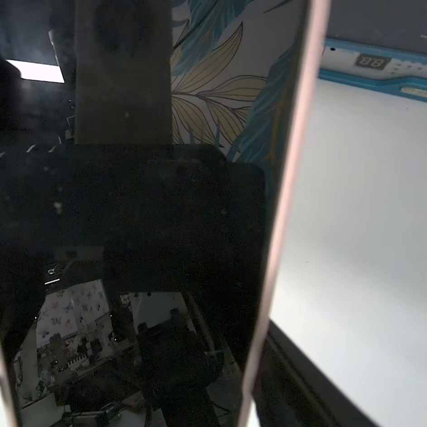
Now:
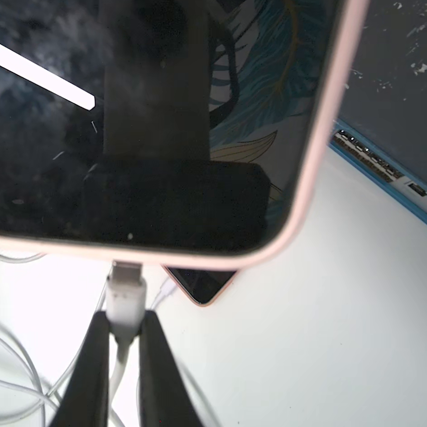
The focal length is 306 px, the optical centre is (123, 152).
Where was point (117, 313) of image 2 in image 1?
moved
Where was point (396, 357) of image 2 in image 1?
[370, 246]
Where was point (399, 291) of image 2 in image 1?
[344, 170]
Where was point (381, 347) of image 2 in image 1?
[350, 243]
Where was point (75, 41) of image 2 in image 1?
moved
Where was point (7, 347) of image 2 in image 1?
out of view
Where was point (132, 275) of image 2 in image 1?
moved
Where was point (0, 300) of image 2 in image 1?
out of view
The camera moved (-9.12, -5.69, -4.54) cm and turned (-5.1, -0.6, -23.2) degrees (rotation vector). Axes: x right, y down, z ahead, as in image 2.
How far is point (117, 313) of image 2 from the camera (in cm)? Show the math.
Same point in image 1: it moved, so can't triangulate
Depth by eye: about 8.5 cm
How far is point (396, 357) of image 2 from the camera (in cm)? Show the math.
Same point in image 1: (370, 246)
Lens distortion: small, but non-square pixels can throw off triangulation
Depth by eye: about 24.4 cm
